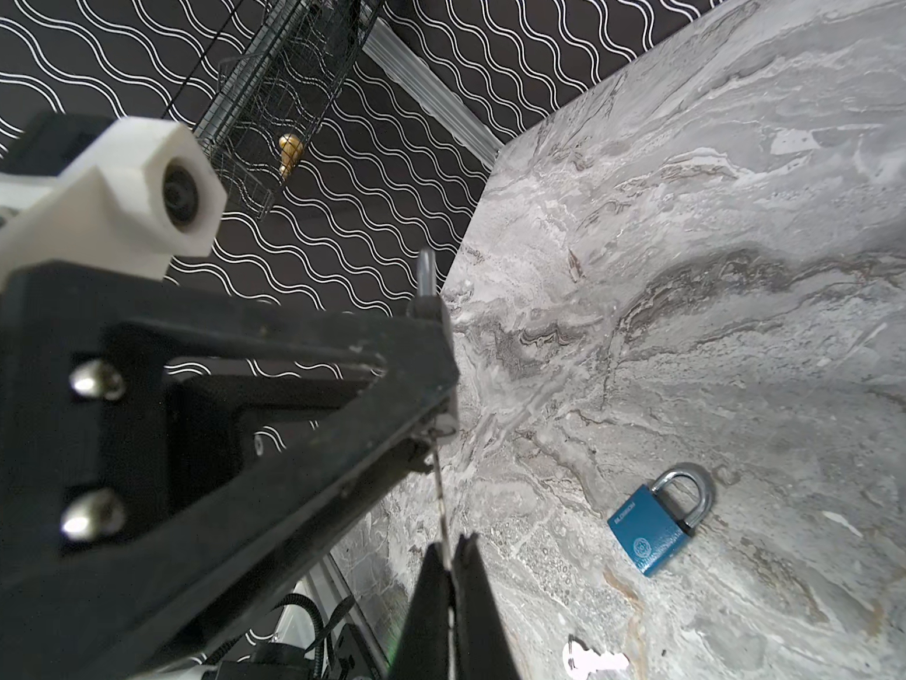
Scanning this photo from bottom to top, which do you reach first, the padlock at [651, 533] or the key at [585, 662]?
the key
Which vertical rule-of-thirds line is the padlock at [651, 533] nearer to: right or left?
right
